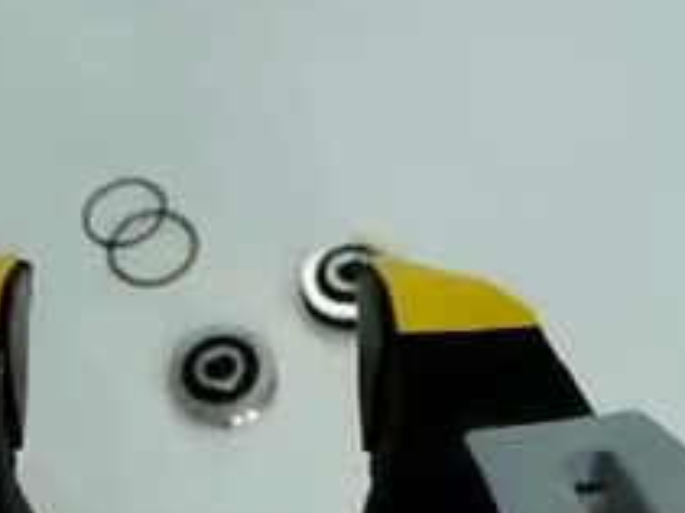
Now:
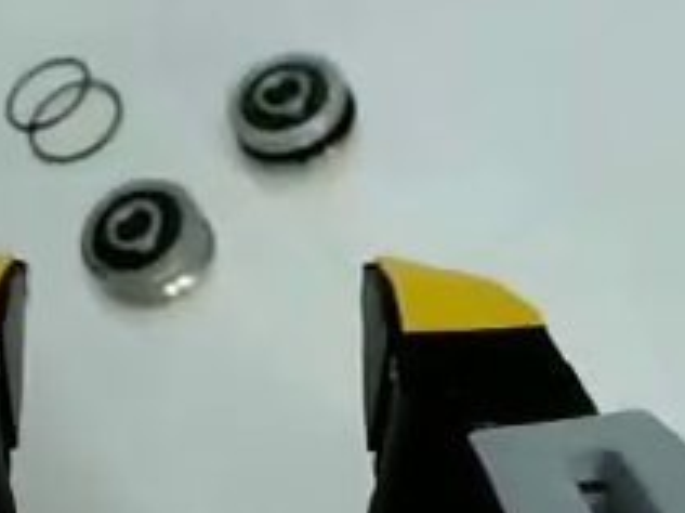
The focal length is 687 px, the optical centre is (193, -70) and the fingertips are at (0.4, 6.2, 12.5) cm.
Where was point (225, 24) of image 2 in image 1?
[291, 162]
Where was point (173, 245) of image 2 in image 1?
[249, 389]
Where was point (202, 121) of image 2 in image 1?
[275, 277]
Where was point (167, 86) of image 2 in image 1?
[239, 230]
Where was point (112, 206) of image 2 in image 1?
[197, 346]
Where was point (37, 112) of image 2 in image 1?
[116, 230]
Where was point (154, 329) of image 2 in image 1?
[221, 450]
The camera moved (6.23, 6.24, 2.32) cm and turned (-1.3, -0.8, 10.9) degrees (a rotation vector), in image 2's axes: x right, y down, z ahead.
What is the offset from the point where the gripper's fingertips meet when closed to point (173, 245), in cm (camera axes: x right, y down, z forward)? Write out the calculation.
Same point in image 1: (249, 389)
Lens distortion: too large to triangulate
Estimated depth: about 19.3 cm
Right of the camera: about -0.6 cm
Down from the camera: about 9.5 cm
From the fingertips = (right, down, depth) - fingertips = (-0.6, 9.5, 19.3) - (0.4, 6.2, 12.5) = (-1.0, 3.3, 6.8) cm
Between the fingers? no
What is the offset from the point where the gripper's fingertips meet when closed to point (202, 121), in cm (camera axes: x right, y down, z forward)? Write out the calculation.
Same point in image 1: (275, 277)
Lens distortion: too large to triangulate
Estimated depth: about 25.8 cm
Right of the camera: about 0.4 cm
Down from the camera: about 7.4 cm
From the fingertips = (right, down, depth) - fingertips = (0.4, 7.4, 25.8) - (0.4, 6.2, 12.5) = (0.0, 1.2, 13.3) cm
Between the fingers? no
